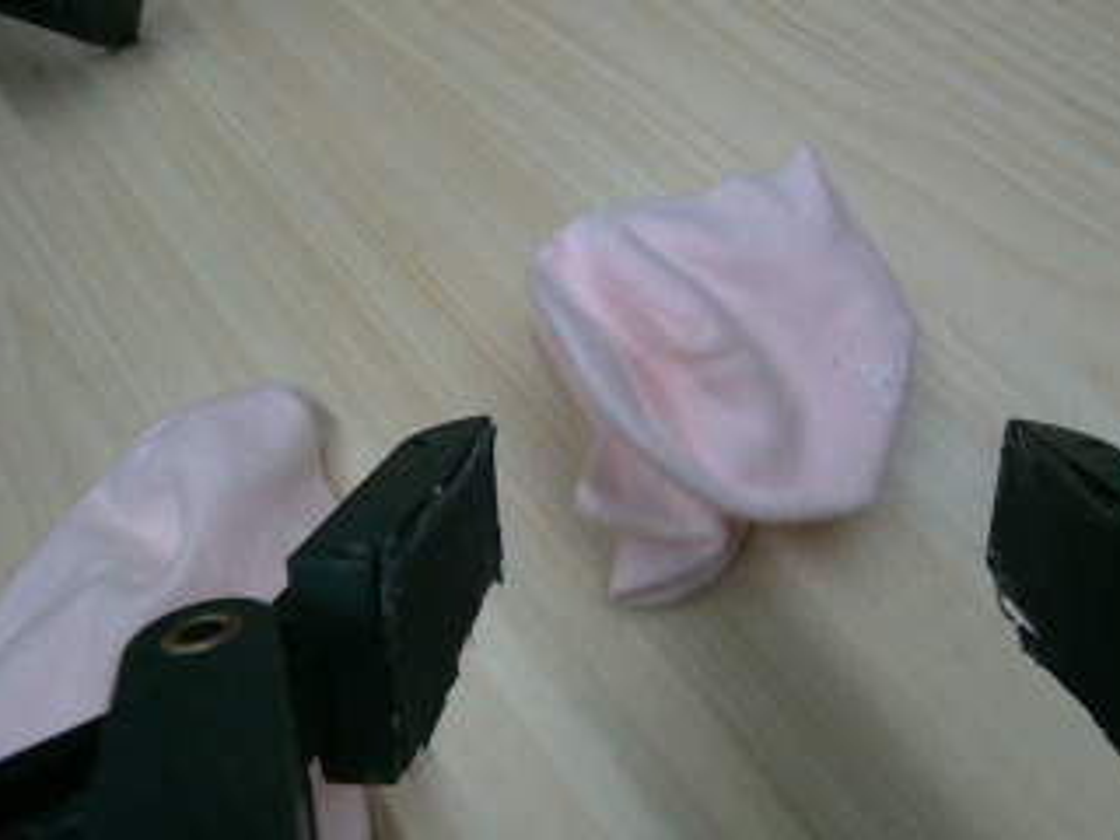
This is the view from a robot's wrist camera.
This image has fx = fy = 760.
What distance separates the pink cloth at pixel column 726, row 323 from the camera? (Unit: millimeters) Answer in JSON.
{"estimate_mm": 137}
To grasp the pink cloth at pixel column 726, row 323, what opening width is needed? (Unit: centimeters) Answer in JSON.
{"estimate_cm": 6.5}
